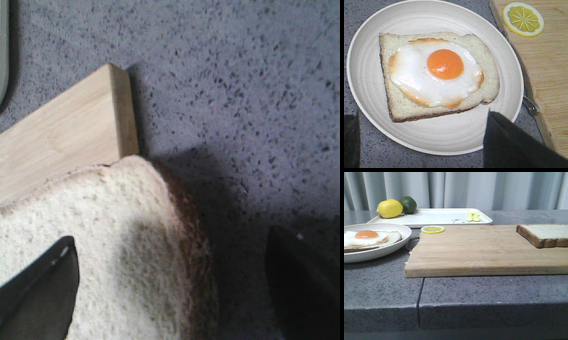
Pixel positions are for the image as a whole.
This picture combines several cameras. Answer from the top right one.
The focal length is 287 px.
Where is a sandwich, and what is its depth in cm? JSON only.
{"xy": [438, 74], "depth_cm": 31.3}
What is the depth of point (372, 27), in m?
0.34
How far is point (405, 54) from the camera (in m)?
0.32
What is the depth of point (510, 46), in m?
0.37
